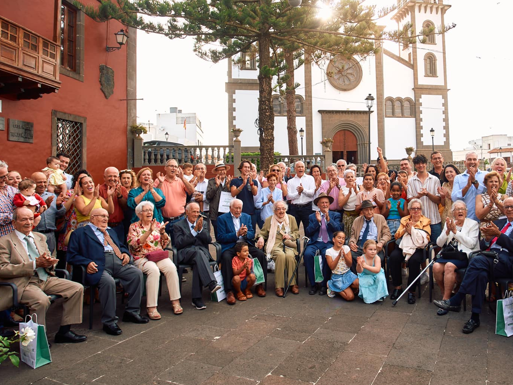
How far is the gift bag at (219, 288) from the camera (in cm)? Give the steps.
Edge pixels: (218, 270), (218, 301)
Physical size ≈ 39.7 cm
Apparent size = 301 − 270 = 31 px
Focal length ≈ 430 px
Distance = focal length × physical size ÷ apparent size = 430 × 39.7 ÷ 31 = 550.7 cm
